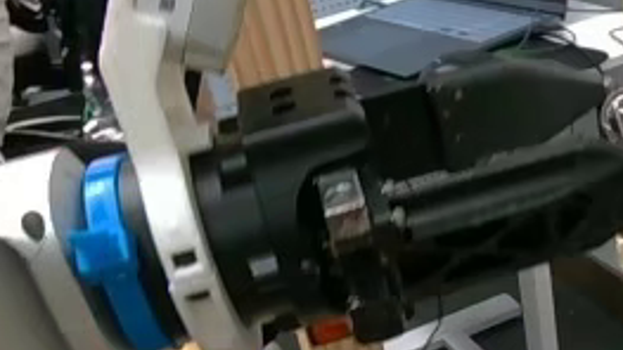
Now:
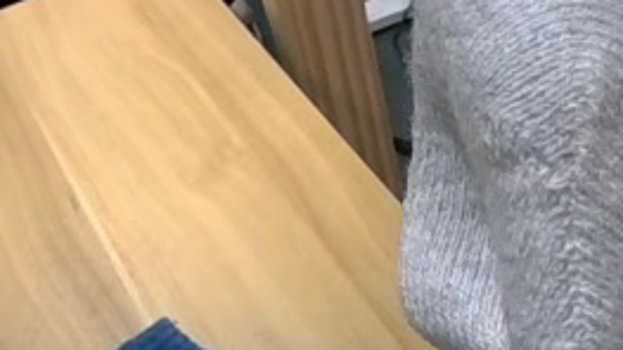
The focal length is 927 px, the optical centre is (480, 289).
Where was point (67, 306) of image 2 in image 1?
out of view
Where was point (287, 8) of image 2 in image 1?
out of view
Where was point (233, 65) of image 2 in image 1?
out of view
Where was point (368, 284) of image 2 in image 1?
out of view
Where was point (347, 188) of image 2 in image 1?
out of view
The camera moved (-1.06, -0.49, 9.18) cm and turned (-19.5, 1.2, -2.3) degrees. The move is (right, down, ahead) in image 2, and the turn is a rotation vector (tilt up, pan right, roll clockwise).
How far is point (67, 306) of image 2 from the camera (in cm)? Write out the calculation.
Match in image 1: out of view, so can't triangulate
Depth ≈ 32.4 cm
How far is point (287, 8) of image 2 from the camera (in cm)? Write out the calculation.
Match in image 1: out of view, so can't triangulate
Depth ≈ 42.6 cm
